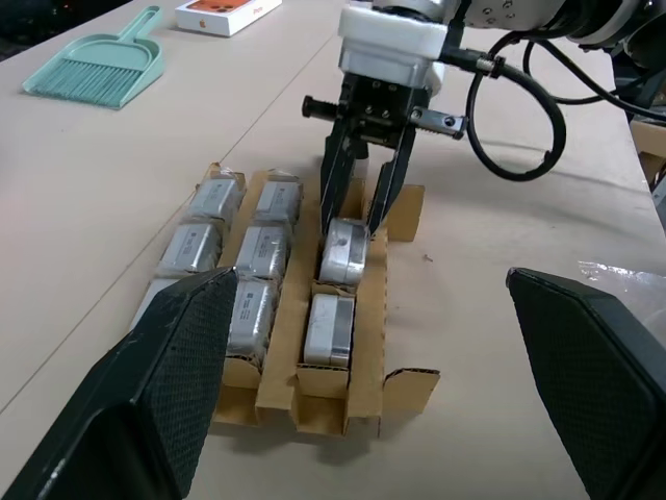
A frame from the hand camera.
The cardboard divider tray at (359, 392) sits 20.1 cm from the camera.
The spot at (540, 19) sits 26.1 cm from the camera.
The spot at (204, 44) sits 59.0 cm from the camera.
